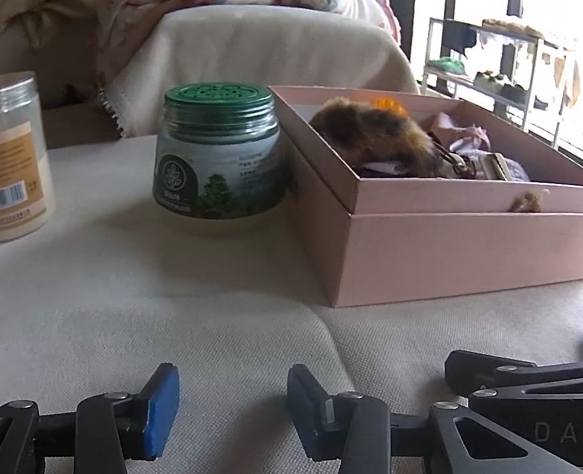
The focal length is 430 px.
Q1. I want to know how far the surface at 105,220 is from the camera. (in m) No need to be exact. Return JSON.
A1. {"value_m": 0.27}

Q2. Distance of the surface at 432,166 from the lens? (in m) No need to be exact. Return JSON.
A2. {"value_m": 0.26}

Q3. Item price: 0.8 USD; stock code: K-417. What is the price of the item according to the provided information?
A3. 0.8 USD

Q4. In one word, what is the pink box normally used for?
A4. Storage

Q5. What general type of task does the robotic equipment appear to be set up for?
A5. Handling objects on a tabletop

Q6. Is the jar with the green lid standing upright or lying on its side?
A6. Standing upright

Q7. Checking: how far is the green-lidded jar near 219,158 from my camera right now? (in m) No need to be exact. Return JSON.
A7. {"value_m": 0.23}

Q8. How far is the surface at 436,464 away from the surface at 105,220? (in m) No need to be exact. Return JSON.
A8. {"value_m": 0.25}

